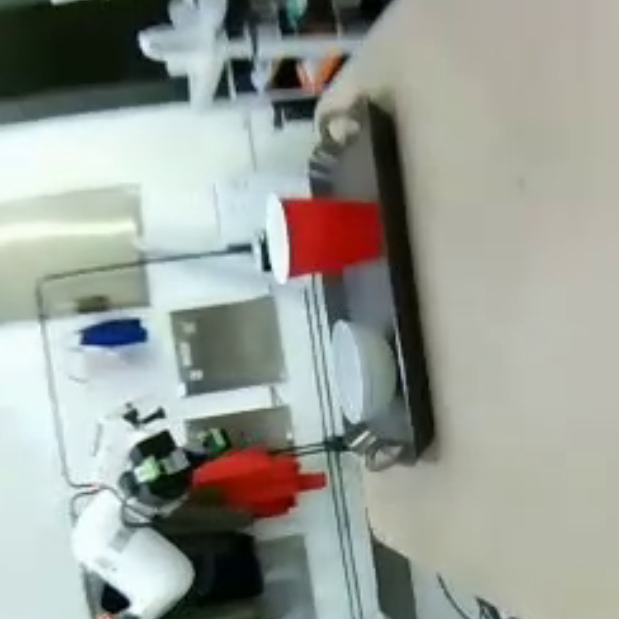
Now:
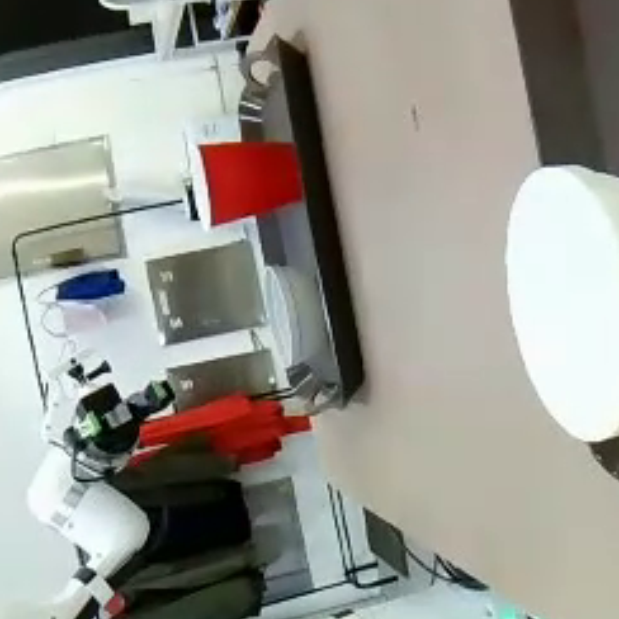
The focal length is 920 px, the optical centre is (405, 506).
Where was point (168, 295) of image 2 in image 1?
[190, 347]
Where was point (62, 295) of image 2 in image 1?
[85, 340]
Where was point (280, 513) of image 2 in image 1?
[292, 569]
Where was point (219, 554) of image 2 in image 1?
[232, 606]
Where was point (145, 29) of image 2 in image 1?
[182, 79]
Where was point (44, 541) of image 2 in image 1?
[58, 586]
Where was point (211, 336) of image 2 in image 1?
[231, 389]
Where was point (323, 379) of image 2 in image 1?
[383, 436]
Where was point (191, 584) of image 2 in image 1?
out of view
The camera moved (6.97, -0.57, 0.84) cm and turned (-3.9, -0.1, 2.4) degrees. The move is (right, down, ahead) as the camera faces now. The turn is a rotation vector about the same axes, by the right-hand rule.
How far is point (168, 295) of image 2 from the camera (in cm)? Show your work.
Match in image 1: (190, 347)
Lens distortion: too large to triangulate
Depth by eye ≈ 426.1 cm
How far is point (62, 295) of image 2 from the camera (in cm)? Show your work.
Match in image 1: (85, 340)
Lens distortion: too large to triangulate
Depth by eye ≈ 409.9 cm
